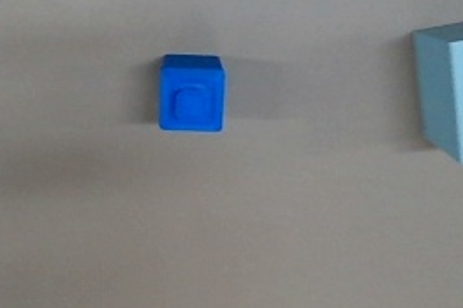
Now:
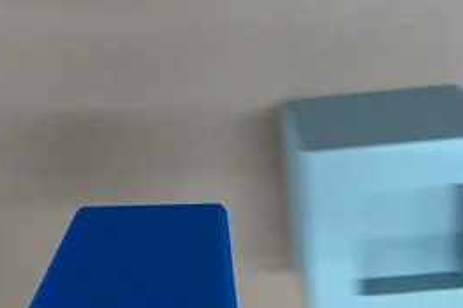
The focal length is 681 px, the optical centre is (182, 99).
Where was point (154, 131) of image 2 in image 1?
[329, 58]
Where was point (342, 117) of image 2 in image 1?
[460, 30]
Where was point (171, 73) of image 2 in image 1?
[340, 18]
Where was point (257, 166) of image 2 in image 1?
[399, 77]
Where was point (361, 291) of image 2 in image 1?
out of view
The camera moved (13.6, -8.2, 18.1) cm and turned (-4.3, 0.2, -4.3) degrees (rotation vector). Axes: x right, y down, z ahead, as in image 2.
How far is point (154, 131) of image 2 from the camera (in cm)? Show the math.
Same point in image 1: (329, 58)
Lens distortion: small
Corrected for the turn = (329, 58) rotated by (4.3, -0.2, 4.3) degrees = (332, 18)
Parallax in x = 332 - 154 = 178 px
Pixels from centre = 332 - 182 = 150 px
Depth = (focal length * move right - pixels from centre * move ahead) / parallax = (681 * 13.6 - 150 * 18.1) / 178 = (9261.6 - 2715) / 178 = 6546.6 / 178 = 36.8 cm
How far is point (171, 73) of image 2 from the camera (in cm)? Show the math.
Same point in image 1: (340, 18)
Lens distortion: small
Corrected for the turn = (340, 18) rotated by (4.3, -0.2, 4.3) degrees = (347, -22)
Parallax in x = 347 - 171 = 176 px
Pixels from centre = 347 - 182 = 165 px
Depth = (focal length * move right - pixels from centre * move ahead) / parallax = (681 * 13.6 - 165 * 18.1) / 176 = (9261.6 - 2986.5) / 176 = 6275.1 / 176 = 35.7 cm
